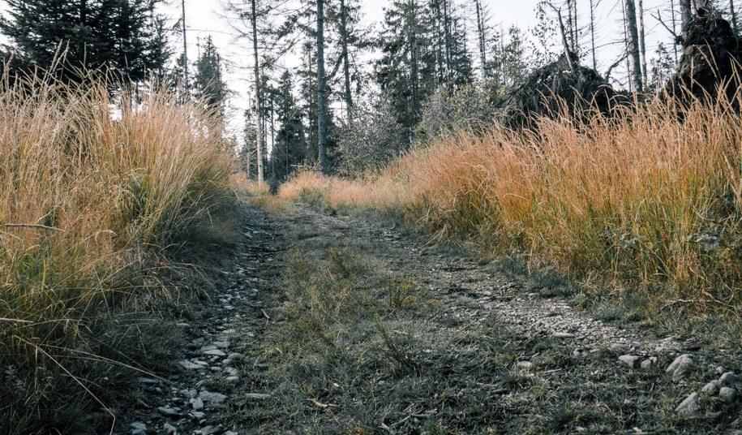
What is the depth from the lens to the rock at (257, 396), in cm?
219.1
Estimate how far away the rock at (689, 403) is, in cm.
165.1
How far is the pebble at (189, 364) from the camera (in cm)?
252.5
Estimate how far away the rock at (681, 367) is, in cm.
190.9
